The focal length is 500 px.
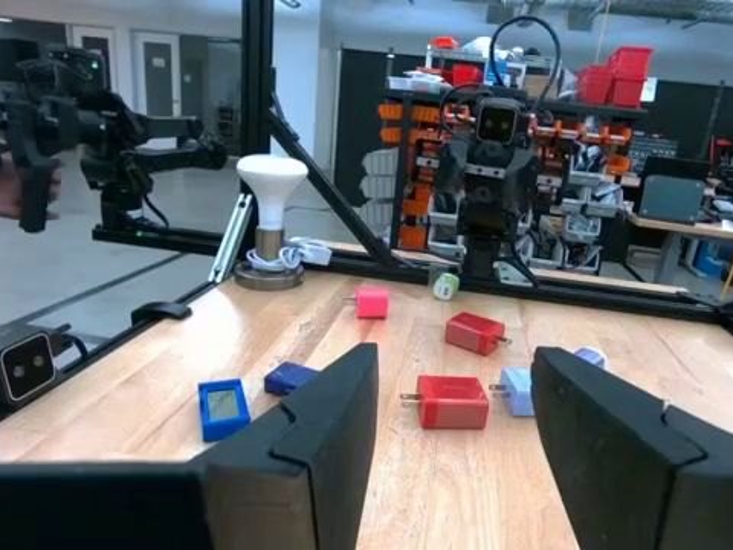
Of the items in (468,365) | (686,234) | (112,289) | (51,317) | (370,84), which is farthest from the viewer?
(370,84)

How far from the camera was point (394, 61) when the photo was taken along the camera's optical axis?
169.54 inches

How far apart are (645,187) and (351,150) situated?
2.801 meters

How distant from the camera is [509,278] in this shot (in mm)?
757

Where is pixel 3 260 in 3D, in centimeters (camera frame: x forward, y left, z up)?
(327.9, 226.7, 9.0)

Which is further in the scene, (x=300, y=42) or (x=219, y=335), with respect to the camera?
(x=300, y=42)

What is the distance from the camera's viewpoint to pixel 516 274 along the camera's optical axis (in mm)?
771

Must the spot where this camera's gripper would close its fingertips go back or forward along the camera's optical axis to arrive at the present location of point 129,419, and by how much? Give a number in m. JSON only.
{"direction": "forward", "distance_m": 0.292}

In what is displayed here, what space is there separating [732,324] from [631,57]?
1.768 metres

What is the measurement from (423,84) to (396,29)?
235.9cm

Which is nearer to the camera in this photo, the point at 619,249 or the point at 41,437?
the point at 41,437

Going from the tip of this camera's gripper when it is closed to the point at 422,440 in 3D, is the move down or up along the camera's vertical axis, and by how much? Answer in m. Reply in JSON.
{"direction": "down", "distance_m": 0.113}

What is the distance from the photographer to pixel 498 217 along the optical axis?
701 mm

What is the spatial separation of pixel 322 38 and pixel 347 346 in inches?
185.77

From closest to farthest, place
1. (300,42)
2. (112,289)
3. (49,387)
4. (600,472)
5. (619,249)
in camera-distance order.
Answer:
(600,472)
(49,387)
(112,289)
(619,249)
(300,42)

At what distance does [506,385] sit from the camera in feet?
1.470

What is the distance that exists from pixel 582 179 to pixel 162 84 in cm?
442.1

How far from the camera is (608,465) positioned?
0.069m

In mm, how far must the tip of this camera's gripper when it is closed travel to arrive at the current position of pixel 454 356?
442

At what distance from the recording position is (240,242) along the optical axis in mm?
745

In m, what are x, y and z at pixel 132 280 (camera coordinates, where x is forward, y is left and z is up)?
(3.137, 1.423, -0.034)

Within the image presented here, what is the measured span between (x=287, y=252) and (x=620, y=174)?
1977 millimetres

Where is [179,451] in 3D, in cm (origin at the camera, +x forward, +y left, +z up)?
(36.7, 13.4, -12.7)

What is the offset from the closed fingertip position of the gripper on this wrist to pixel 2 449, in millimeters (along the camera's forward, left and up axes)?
(250, 269, -101)

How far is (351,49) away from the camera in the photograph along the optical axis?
177.27 inches

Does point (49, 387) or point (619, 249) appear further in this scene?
point (619, 249)

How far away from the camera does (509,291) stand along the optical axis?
74.0 cm
